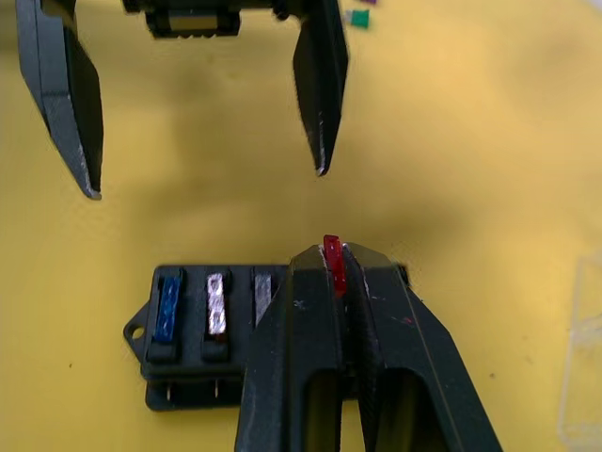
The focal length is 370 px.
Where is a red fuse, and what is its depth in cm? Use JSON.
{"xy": [333, 249], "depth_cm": 9.6}
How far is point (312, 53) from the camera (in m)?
0.131
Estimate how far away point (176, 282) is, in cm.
12.6
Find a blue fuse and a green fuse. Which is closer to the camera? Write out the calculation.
Blue fuse: pixel (170, 294), depth ≈ 12.4 cm
Green fuse: pixel (358, 18), depth ≈ 25.0 cm
Comparison: 12.4 < 25.0
Closer: blue fuse
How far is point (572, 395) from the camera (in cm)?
14.5
